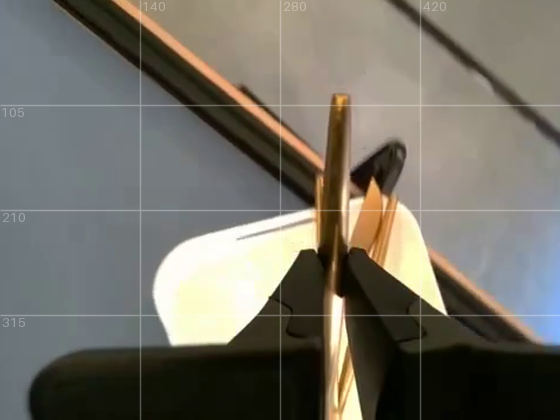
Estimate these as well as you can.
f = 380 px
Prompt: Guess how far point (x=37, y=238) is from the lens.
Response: From where the picture was taken, point (x=37, y=238) is about 0.23 metres away.

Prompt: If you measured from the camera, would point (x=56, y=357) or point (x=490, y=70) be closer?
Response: Point (x=56, y=357) and point (x=490, y=70) differ in depth, and the closer of them is point (x=56, y=357).

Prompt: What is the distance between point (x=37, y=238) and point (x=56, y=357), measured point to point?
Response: From point (x=37, y=238) to point (x=56, y=357) it is 0.07 metres.

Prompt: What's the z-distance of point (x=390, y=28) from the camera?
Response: Point (x=390, y=28) lies at roughly 1.27 metres from the camera.

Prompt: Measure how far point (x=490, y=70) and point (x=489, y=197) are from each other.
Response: Between point (x=490, y=70) and point (x=489, y=197), the distance is 0.50 metres.

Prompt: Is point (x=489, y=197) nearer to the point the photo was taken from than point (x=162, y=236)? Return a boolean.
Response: false

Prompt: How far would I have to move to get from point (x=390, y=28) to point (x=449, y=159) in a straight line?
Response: The Euclidean distance from point (x=390, y=28) to point (x=449, y=159) measures 0.49 metres.

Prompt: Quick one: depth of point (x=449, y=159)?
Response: The range from the camera to point (x=449, y=159) is 1.20 metres.

